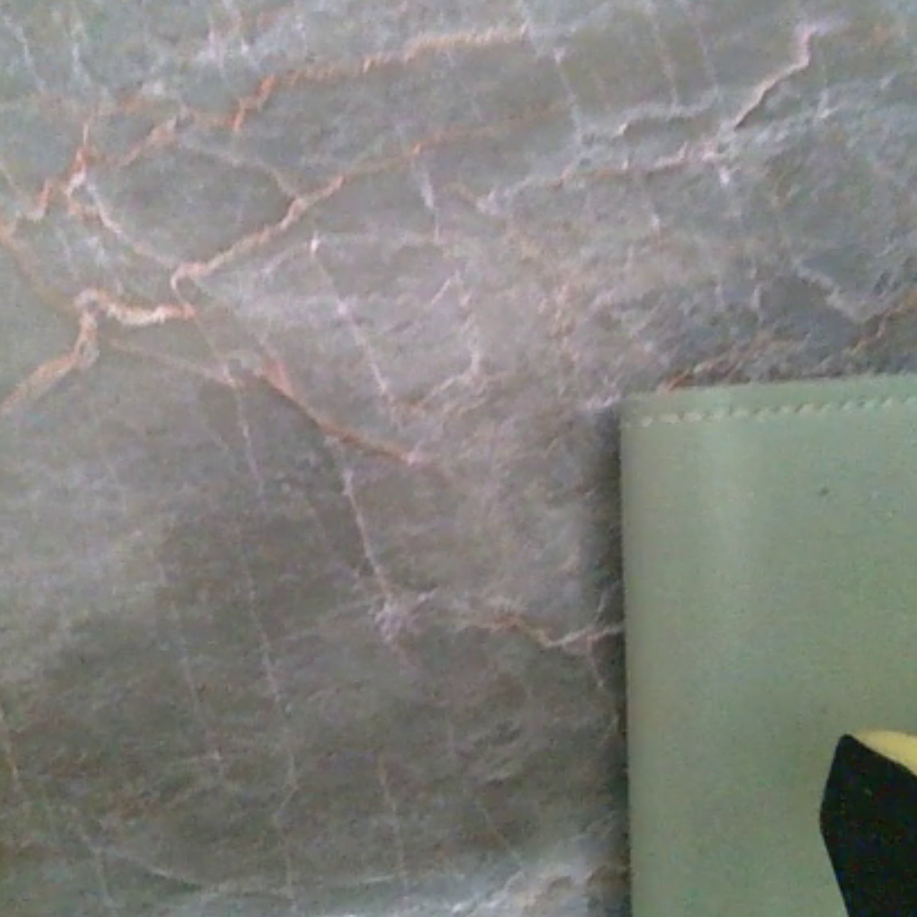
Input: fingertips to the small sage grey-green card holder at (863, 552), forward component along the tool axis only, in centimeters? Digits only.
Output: 2.2
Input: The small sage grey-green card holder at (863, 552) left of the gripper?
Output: No
